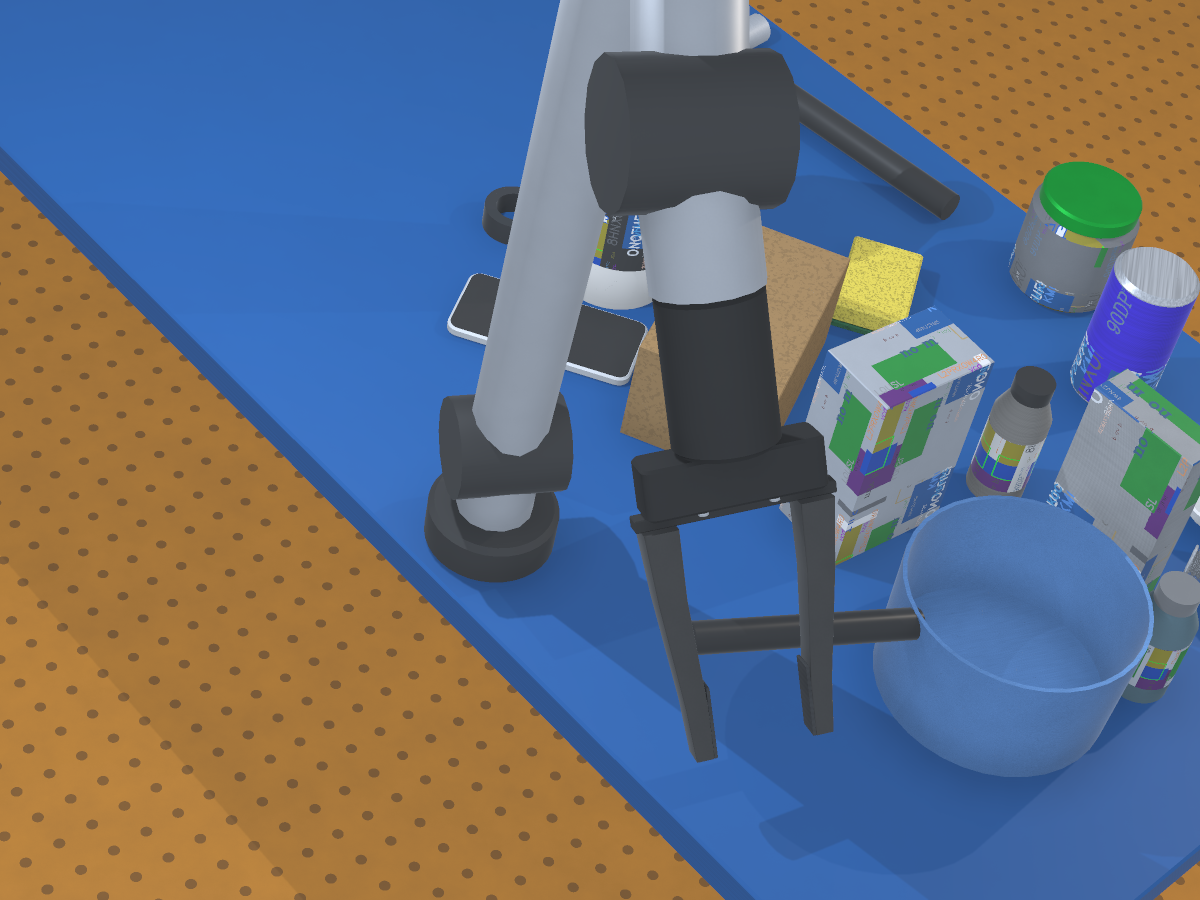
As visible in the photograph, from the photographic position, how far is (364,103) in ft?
6.376

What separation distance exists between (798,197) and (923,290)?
13.9cm

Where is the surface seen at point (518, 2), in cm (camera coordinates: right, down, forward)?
(-7.2, -39.8, 207.6)

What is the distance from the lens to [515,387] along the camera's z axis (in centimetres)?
147.7

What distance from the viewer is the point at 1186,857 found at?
1.530 metres

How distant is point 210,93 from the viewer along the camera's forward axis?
6.305 feet

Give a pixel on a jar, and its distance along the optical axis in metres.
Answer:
(1074, 235), 1.838 metres

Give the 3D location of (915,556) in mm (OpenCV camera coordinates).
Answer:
(215, 73, 1594)

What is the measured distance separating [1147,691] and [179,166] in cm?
84.7

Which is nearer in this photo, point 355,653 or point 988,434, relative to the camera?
point 988,434

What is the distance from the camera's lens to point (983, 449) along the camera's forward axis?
5.601 feet

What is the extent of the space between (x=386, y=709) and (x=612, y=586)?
707mm

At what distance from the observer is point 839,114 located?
1994 mm

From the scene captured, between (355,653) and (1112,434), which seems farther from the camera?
(355,653)

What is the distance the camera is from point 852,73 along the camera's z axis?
3.120 meters

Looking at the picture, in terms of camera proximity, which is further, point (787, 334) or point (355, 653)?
point (355, 653)

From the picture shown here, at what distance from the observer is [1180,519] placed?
160.5 centimetres

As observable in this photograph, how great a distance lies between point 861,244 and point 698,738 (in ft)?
2.798
